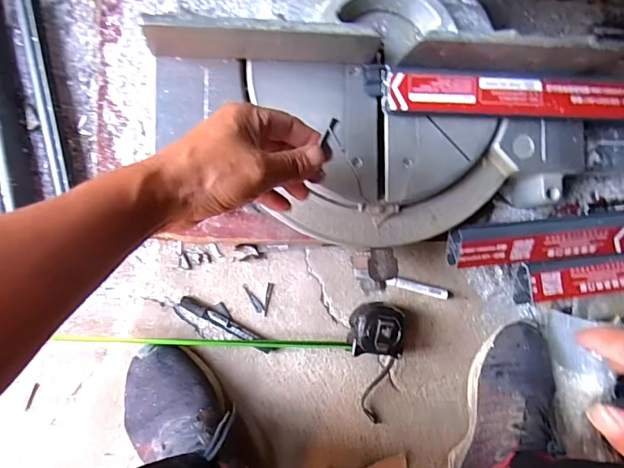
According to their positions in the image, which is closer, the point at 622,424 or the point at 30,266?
the point at 30,266

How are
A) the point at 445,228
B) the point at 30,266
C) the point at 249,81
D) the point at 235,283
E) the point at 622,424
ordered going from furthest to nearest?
the point at 235,283, the point at 445,228, the point at 249,81, the point at 622,424, the point at 30,266

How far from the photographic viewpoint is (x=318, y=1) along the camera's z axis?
46.0 centimetres

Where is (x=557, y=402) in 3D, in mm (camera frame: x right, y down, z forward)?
(323, 221, 590)

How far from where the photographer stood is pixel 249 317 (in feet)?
1.811

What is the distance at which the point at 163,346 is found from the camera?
1.679 feet

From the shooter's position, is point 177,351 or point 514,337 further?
point 514,337

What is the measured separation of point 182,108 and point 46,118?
185 millimetres

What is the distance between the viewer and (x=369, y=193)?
0.470 meters

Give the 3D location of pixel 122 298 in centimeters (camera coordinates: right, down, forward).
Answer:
(-23.1, 7.9, 52.7)

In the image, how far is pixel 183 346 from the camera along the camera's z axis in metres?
0.529

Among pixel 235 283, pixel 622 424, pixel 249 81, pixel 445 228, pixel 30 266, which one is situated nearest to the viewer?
pixel 30 266

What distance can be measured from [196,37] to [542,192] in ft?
1.368

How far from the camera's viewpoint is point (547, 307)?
61.4 centimetres

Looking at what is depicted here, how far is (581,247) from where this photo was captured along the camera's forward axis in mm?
545

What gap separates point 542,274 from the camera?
0.543 metres

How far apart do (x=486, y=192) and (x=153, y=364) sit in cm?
43.0

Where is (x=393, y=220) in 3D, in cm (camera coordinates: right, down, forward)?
(9.1, -1.6, 49.4)

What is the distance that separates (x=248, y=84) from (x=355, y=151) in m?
0.133

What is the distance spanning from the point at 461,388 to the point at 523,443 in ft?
0.334

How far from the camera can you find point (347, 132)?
46.8 cm

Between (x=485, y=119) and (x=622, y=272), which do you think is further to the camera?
(x=622, y=272)

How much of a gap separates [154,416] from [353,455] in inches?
10.24
